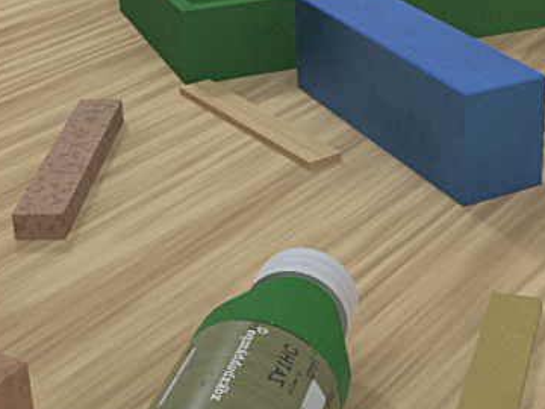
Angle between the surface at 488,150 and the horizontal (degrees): 90
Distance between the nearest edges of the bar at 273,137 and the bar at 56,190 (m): 0.034
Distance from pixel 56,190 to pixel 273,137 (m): 0.095
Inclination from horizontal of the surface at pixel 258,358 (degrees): 14
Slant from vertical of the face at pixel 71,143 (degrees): 90
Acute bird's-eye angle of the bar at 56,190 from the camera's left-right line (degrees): 85
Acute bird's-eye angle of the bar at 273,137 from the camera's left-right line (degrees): 56
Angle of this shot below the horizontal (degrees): 27
